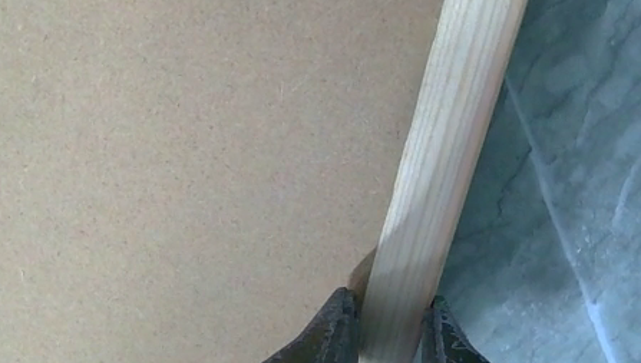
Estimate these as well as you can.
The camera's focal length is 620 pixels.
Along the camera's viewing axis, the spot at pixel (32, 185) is 7.2 inches out.
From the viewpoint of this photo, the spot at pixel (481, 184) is 5.9 inches away.
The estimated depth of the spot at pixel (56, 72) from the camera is 6.7 inches.
